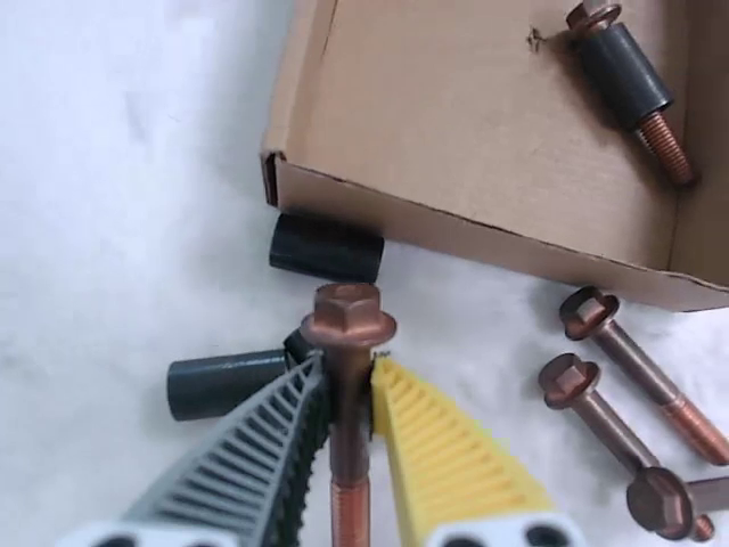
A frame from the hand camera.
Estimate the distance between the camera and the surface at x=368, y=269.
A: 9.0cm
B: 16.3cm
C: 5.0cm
B
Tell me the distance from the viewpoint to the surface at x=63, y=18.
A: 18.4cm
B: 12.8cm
A
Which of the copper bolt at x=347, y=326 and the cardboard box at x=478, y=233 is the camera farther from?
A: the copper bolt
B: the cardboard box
B
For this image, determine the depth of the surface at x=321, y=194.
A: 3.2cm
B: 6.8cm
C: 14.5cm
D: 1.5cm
C
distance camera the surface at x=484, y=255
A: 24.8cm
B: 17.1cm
B
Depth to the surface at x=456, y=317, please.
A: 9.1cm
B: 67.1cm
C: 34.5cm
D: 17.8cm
D
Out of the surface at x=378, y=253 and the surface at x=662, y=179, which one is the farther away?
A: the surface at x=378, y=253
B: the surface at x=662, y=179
B
